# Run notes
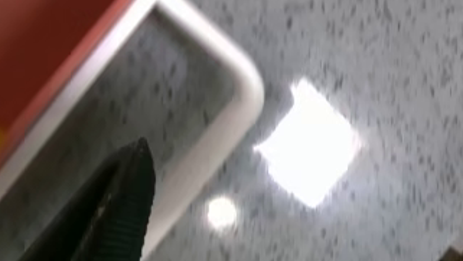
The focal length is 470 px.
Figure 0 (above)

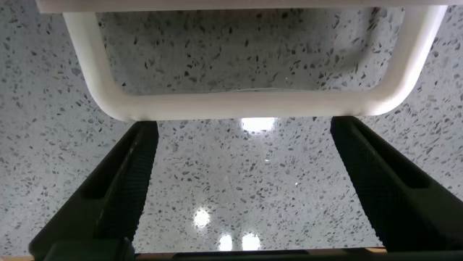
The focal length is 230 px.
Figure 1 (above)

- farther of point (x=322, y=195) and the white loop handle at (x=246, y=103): point (x=322, y=195)
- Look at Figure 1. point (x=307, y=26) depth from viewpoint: 12.7 cm
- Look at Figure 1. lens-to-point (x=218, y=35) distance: 12.9 cm
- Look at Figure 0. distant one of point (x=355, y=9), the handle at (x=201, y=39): point (x=355, y=9)
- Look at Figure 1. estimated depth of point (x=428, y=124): 15.7 cm
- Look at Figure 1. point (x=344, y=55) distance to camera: 13.5 cm
